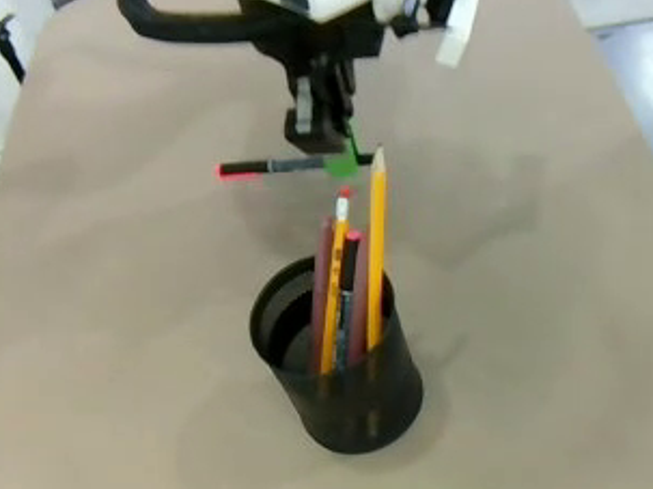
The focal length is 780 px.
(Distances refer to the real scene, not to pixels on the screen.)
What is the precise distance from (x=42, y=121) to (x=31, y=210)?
137 mm

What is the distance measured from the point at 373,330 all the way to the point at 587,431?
14.4 cm

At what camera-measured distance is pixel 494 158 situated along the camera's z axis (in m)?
0.607

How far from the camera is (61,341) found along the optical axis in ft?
1.986

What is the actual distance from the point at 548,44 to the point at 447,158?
17.0 centimetres

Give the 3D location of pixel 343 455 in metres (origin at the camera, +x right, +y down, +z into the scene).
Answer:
(0.009, 0.131, 0.478)

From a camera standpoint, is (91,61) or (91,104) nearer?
(91,104)

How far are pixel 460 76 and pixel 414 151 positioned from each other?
0.100 metres

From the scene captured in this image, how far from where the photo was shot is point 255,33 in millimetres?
471

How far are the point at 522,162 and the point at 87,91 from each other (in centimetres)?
48.1

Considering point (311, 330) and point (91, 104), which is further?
point (91, 104)

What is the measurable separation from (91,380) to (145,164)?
0.225m

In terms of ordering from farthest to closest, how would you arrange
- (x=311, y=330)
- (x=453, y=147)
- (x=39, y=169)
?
(x=39, y=169) → (x=453, y=147) → (x=311, y=330)

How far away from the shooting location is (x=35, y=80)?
34.42 inches

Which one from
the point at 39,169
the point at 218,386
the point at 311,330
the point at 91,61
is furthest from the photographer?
the point at 91,61

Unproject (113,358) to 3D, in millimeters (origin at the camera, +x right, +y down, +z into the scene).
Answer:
(-163, 82, 578)

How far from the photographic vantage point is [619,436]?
0.435 metres

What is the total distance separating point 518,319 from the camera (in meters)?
0.507

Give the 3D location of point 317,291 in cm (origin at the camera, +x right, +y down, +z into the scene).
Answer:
(-0.5, 2.6, 44.2)

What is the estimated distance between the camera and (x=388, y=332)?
41.9 cm

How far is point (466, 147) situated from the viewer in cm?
62.3

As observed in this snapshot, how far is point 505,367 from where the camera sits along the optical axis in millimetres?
487

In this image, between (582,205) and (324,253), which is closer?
(324,253)
